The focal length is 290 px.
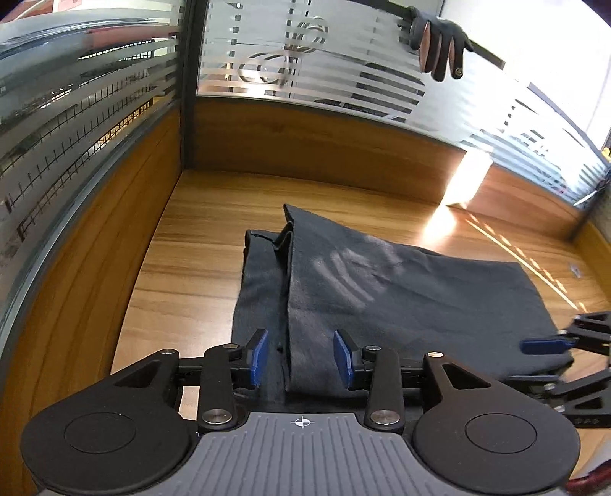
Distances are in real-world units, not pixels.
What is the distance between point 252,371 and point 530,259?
0.693 meters

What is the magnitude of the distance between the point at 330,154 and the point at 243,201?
0.559ft

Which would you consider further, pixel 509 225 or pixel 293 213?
pixel 509 225

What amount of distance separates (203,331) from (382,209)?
1.175ft

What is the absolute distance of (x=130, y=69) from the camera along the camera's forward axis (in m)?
0.192

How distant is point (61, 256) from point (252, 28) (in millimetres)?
387

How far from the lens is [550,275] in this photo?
498 mm

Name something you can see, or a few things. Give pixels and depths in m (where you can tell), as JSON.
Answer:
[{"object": "black glove", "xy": [439, 42], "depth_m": 0.300}, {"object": "wooden tabletop", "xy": [199, 244], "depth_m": 0.335}, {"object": "dark grey garment", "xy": [401, 298]}, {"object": "wooden wall panel", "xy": [325, 141], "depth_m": 0.446}]

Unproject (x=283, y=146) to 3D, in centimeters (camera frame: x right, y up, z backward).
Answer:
(-3.6, 18.5, -44.4)

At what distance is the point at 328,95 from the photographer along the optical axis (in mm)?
401

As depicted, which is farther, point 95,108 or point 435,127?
point 435,127

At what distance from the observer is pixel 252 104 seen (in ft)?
1.281

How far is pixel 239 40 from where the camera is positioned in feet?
1.058

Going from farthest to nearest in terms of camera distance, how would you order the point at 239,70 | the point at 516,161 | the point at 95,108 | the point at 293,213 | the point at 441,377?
the point at 516,161, the point at 239,70, the point at 293,213, the point at 95,108, the point at 441,377

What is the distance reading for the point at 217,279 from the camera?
305 mm

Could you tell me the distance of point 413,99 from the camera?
0.410 meters

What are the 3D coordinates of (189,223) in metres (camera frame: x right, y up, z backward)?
(-0.153, 0.047, -0.357)

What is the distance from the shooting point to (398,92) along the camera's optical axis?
1.319ft
